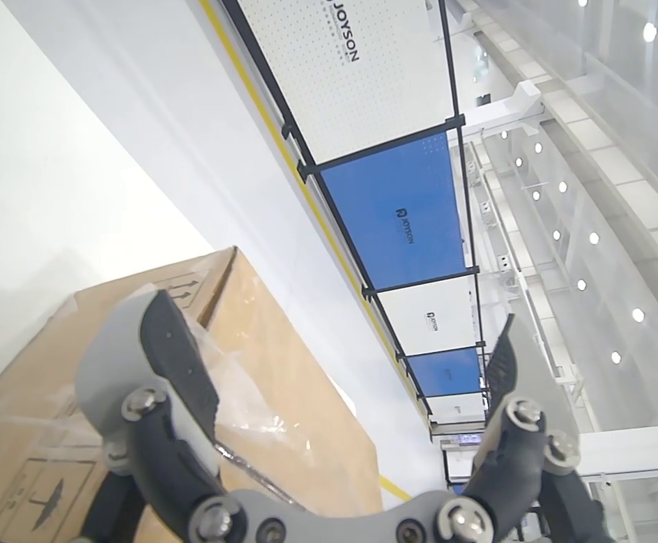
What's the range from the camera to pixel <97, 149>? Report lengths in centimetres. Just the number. 31.9
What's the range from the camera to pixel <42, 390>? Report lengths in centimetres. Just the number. 17.6
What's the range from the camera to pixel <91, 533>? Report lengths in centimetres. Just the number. 6.5
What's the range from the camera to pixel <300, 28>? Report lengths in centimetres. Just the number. 187.5
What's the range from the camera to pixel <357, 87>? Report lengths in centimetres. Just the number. 207.1
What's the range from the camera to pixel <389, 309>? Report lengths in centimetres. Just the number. 356.7
